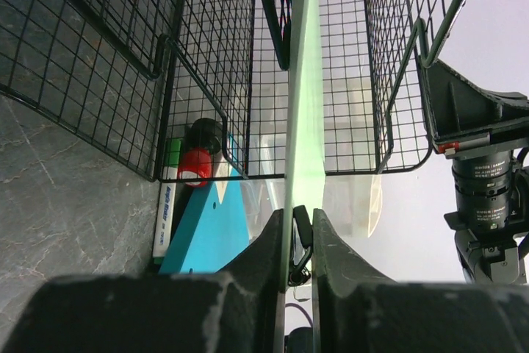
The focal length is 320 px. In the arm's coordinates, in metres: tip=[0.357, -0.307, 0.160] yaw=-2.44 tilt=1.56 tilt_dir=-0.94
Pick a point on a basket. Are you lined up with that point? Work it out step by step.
Basket: at (128, 68)
Where the gripper would land, going straight down: (13, 235)
Error right in the picture ≈ 0.012 m
Error up in the picture ≈ 0.157 m
Picture right, in the arm's axes = (cos(yaw), sin(yaw)) = (cos(-2.44), sin(-2.44)) = (-0.764, -0.645)
Picture up, in the arm's axes = (-sin(yaw), cos(yaw)) = (0.645, -0.764)
Move = error right · picture right + error up · picture up = 0.012 · (-0.764, -0.645) + 0.157 · (0.645, -0.764) = (0.092, -0.128) m
Goal = tip + move = (0.357, -0.307) + (0.092, -0.128) = (0.449, -0.435) m
Length of the move = √(0.092² + (-0.128)²) = 0.158 m
Lined up (within 0.02 m)? 0.158 ≥ 0.02, so no
